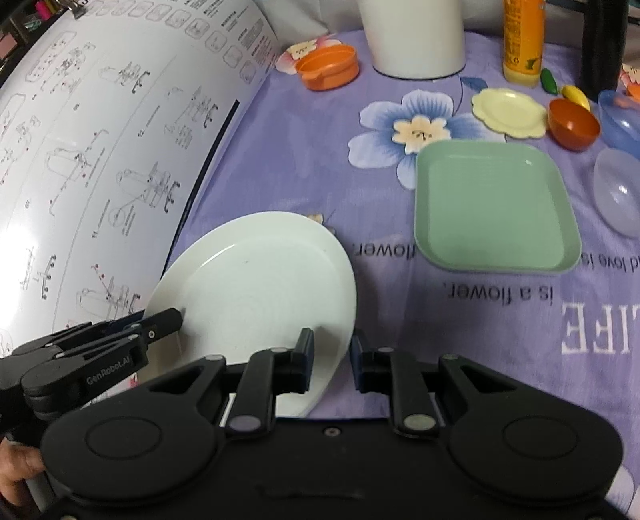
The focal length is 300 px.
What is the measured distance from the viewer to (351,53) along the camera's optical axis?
1.198 ft

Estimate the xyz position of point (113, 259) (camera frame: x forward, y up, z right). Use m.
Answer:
(0.285, 0.006, -0.259)

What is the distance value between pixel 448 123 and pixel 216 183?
0.282m

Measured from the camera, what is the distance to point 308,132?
1.107 feet

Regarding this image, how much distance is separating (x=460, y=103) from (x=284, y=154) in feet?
0.729

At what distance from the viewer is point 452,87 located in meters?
0.311

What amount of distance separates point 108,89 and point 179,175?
169 mm

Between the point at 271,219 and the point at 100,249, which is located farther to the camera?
the point at 100,249

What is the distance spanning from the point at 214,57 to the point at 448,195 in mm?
398

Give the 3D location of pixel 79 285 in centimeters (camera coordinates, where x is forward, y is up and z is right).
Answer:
(25.3, -2.4, -29.5)

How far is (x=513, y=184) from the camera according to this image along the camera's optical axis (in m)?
0.226

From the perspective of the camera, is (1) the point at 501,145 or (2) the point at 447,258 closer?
(2) the point at 447,258

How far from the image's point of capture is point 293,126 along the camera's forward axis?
0.350 meters

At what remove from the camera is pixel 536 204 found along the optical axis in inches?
8.28

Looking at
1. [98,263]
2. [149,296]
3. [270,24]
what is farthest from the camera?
[270,24]

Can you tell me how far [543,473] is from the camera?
0.107 feet

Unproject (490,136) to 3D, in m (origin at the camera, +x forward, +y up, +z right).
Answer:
(0.261, 0.136, 0.168)

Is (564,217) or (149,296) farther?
(149,296)

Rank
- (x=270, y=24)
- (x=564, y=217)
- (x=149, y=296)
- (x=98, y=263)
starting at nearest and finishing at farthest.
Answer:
(x=564, y=217) < (x=98, y=263) < (x=149, y=296) < (x=270, y=24)

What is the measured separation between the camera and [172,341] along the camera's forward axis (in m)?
0.194

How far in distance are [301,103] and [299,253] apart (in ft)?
0.928

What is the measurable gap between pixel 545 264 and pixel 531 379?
0.090 metres

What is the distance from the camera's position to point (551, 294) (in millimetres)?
177
